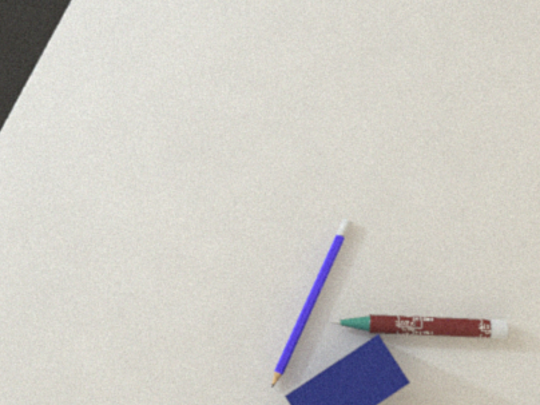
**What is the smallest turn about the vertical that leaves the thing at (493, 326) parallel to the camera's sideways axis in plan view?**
3 degrees

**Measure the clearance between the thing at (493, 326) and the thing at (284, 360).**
17 mm

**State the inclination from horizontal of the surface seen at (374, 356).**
0 degrees

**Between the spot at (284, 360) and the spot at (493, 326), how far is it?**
168 mm

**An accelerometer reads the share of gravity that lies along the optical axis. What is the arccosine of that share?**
11 degrees

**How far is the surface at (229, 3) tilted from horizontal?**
0 degrees

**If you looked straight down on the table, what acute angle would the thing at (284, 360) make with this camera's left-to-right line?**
65 degrees

